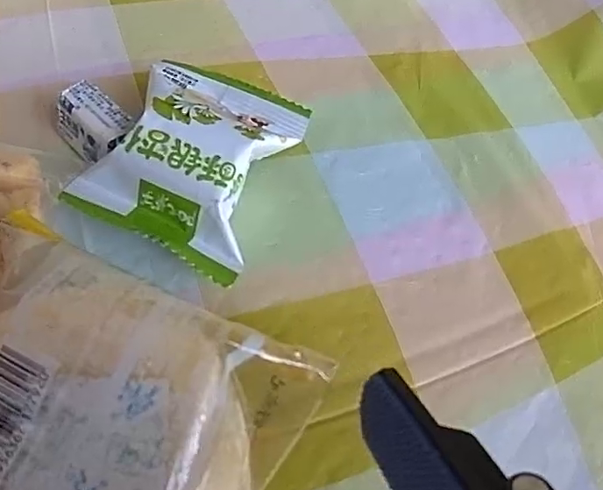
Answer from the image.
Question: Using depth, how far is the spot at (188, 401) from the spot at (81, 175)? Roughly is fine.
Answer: Around 9 centimeters.

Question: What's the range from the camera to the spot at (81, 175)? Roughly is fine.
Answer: Around 16 centimeters.

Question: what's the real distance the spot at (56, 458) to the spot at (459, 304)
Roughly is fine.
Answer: Around 14 centimeters.

